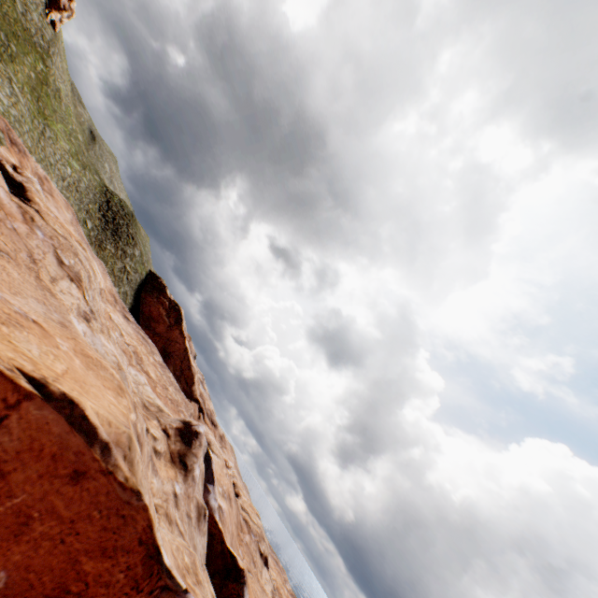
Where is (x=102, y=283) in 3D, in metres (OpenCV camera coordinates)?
(-21.56, -1.69, 32.78)

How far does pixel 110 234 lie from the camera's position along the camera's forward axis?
46.1 m

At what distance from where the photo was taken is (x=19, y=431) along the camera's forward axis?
293 inches

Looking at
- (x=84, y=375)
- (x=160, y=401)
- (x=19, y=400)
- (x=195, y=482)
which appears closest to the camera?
(x=19, y=400)

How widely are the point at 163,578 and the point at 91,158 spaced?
72.7 meters

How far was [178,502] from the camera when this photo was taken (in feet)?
66.0

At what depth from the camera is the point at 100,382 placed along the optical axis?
12062 mm

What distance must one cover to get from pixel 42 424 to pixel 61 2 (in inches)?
3079

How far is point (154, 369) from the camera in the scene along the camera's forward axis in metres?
33.8

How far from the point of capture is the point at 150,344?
3816 cm

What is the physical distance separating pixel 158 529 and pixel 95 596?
6.89 feet

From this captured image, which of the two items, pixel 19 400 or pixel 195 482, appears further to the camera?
pixel 195 482

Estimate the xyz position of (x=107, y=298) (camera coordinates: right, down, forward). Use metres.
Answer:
(-22.03, -0.05, 34.47)

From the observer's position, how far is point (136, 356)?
3155 cm

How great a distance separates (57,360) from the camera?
10172 mm

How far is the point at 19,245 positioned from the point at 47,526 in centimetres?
1373

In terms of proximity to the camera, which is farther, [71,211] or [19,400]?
[71,211]

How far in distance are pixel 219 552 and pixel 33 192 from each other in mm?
32137

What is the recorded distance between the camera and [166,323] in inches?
2090

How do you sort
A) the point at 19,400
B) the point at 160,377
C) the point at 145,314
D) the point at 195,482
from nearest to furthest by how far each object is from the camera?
1. the point at 19,400
2. the point at 195,482
3. the point at 160,377
4. the point at 145,314

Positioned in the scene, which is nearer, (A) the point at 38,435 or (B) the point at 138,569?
(A) the point at 38,435

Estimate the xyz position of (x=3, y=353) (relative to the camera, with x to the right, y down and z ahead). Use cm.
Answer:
(-769, 142, 777)

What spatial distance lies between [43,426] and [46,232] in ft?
48.2
